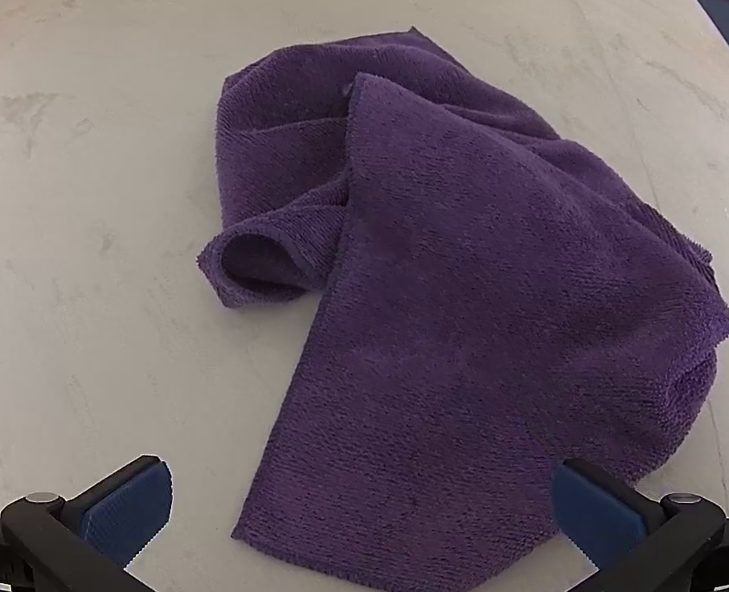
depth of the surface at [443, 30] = 34.1 cm
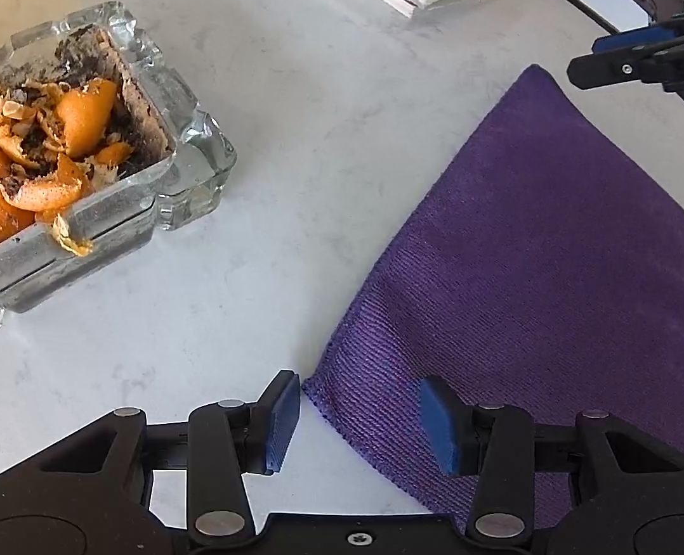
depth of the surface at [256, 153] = 20.3 cm
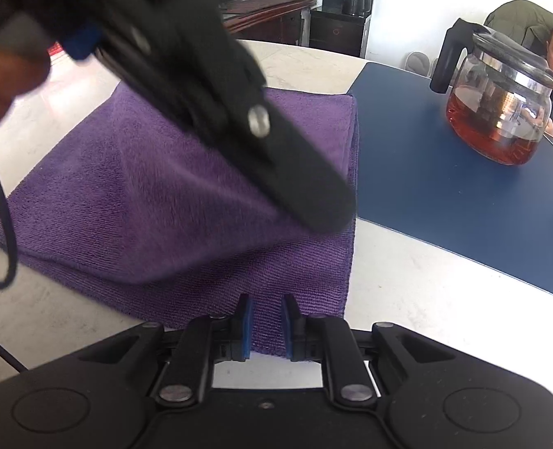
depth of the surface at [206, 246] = 17.2 cm
